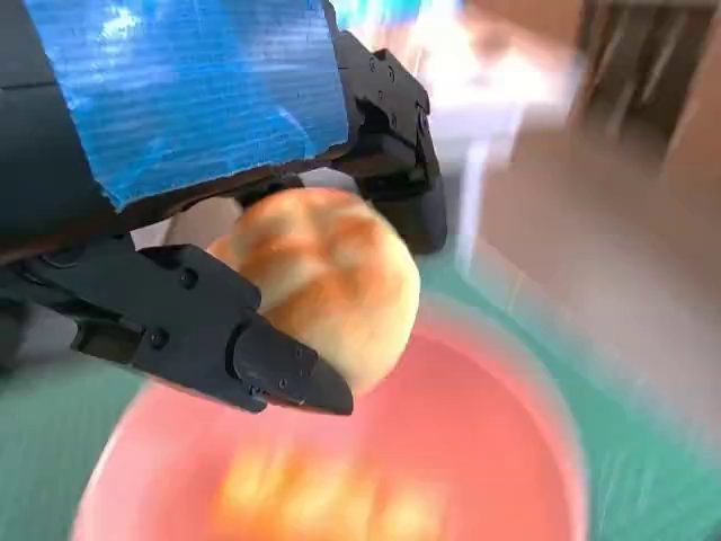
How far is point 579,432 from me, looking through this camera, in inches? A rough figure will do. 11
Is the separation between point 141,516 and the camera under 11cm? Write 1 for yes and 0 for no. 0
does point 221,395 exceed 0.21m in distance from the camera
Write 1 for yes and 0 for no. 0
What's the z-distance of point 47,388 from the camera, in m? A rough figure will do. 0.33
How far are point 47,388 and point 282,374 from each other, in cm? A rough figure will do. 32
